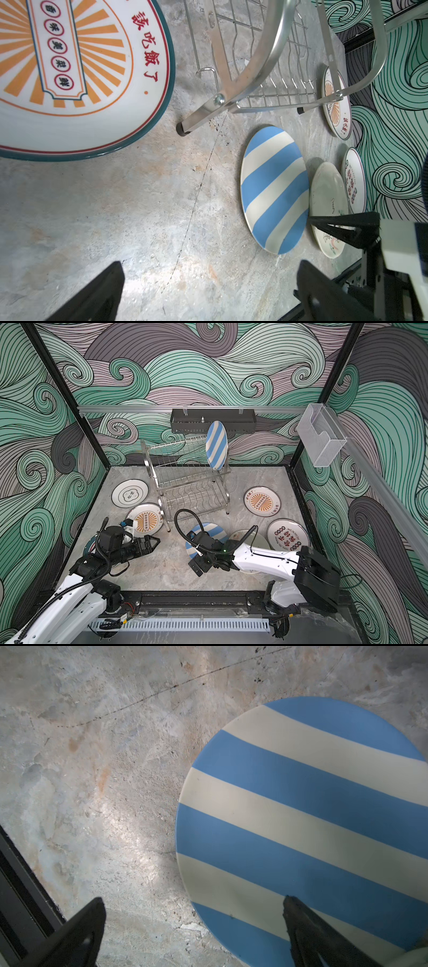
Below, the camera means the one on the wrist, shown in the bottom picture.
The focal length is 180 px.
**Question:** fingertips—the striped plate at 319,827 distance in cm?
**Answer:** I estimate 12.1 centimetres.

